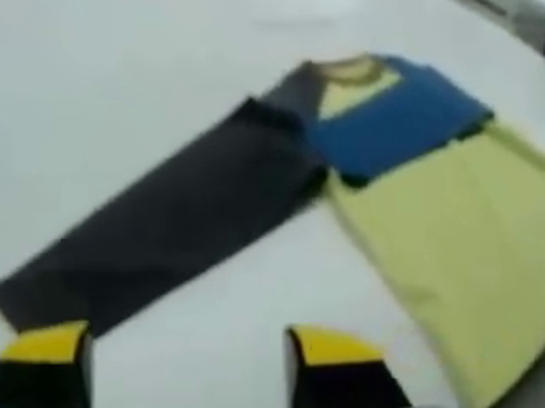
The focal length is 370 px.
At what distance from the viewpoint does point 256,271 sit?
27.8 cm

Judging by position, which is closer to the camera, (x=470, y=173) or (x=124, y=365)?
(x=124, y=365)

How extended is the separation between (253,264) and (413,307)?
13.3 cm

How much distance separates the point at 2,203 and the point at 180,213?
173mm

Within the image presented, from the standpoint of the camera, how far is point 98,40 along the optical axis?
0.500 m

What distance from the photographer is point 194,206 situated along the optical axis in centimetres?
30.7

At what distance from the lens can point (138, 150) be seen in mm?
345

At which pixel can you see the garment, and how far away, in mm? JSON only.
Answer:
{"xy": [314, 183], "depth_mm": 342}

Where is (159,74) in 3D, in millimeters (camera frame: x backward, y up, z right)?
(-443, 169, -143)

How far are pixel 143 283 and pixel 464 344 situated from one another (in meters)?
0.253

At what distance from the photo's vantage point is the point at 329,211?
1.068ft

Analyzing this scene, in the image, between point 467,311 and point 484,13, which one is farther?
point 484,13

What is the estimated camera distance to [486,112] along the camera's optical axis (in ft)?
1.489

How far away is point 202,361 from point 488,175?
0.368m

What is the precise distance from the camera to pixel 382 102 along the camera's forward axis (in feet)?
1.471

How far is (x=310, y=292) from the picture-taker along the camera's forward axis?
10.72 inches

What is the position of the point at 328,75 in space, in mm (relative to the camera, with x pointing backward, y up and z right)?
(-475, 168, 80)

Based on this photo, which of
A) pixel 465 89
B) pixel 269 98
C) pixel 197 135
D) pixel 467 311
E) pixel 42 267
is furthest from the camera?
pixel 465 89
